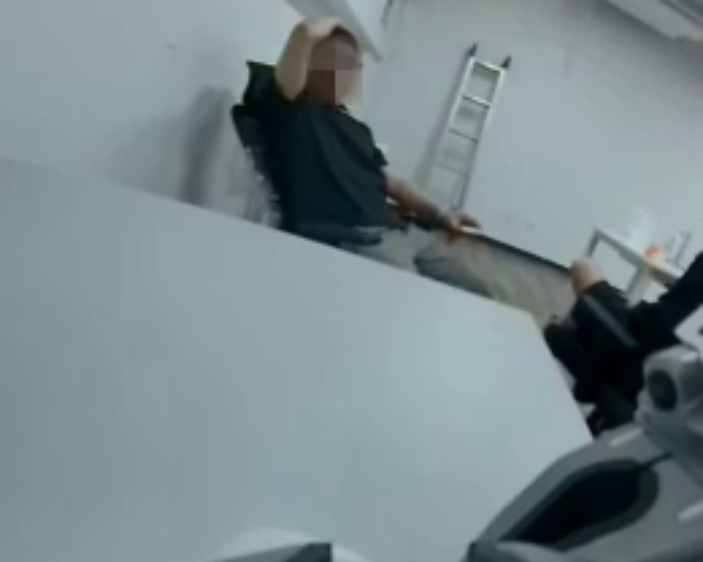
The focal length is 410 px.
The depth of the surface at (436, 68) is 358.0 cm.
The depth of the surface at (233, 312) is 33.2 cm.
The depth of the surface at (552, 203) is 375.4 cm.
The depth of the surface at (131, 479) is 17.4 cm.
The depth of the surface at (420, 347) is 36.1 cm.
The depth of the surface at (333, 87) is 117.4 cm.
